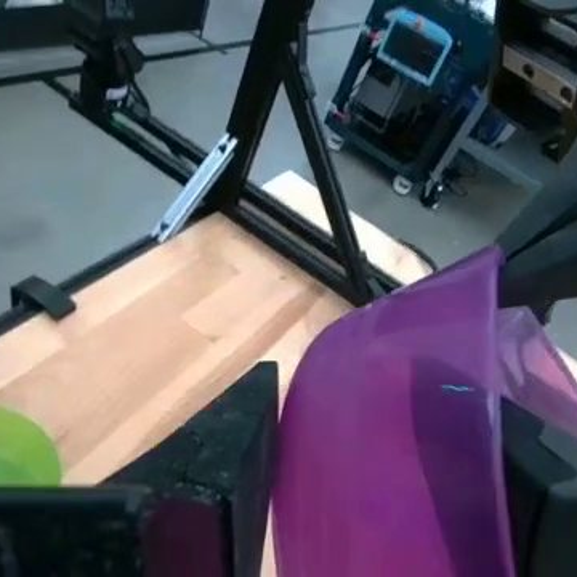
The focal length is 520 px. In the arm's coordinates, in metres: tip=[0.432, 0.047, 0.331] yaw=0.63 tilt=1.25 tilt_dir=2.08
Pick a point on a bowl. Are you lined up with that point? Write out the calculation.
Bowl: at (417, 403)
Spot straight below the gripper: below the image
Gap right in the image: about 0.002 m
Gap up in the image: about -0.021 m (measured in the arm's xy plane; from this camera angle, the point appears above the landing spot)
Image right, in the arm's axes = (cos(yaw), sin(yaw)) = (cos(0.63), sin(0.63)) = (0.808, 0.589)
Image up, in the arm's axes = (-sin(yaw), cos(yaw)) = (-0.589, 0.808)
Move = gap right * image right + gap up * image up = 0.002 * (0.808, 0.589) + (-0.021) * (-0.589, 0.808) = (0.014, -0.016) m
Target = tip + move = (0.432, 0.047) + (0.014, -0.016) = (0.446, 0.031) m
Length of the move = sqrt(0.014^2 + (-0.016)^2) = 0.021 m
Lined up (within 0.02 m)? 0.021 >= 0.02, so no
